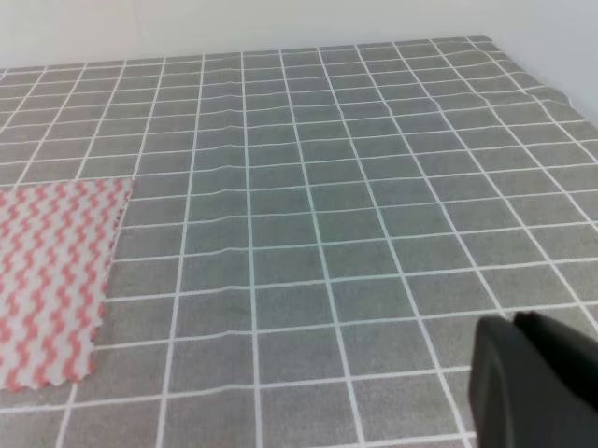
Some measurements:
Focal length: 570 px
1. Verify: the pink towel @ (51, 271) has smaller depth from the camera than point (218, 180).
yes
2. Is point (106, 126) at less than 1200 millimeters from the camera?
yes
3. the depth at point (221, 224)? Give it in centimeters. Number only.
39.7
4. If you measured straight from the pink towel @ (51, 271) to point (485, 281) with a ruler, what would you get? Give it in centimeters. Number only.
26.7
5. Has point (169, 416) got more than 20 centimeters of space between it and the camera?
yes
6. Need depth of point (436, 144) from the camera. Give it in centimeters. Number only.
48.7
